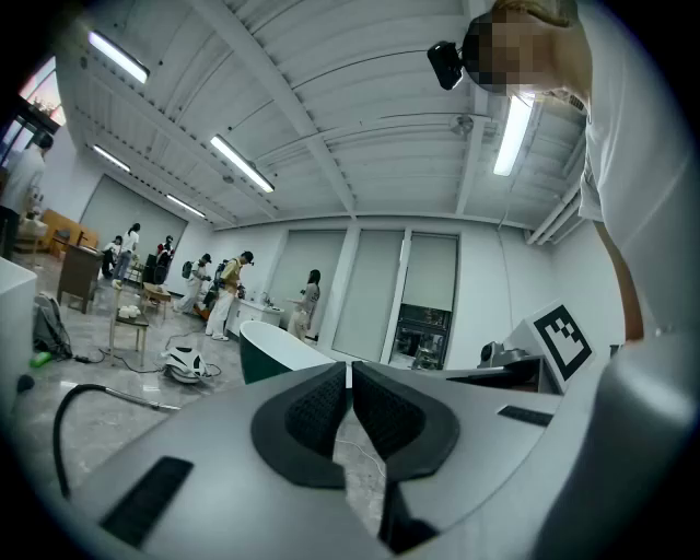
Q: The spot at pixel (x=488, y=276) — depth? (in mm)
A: Roughly 1875mm.
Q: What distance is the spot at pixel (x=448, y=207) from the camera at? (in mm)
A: Around 2170mm.
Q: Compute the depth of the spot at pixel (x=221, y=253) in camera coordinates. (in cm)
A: Approximately 431.1cm.
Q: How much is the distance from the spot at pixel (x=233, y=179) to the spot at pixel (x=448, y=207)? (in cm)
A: The distance is about 339.2cm.
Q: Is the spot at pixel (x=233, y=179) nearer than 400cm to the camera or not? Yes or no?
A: Yes
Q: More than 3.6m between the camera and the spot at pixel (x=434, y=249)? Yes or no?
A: No
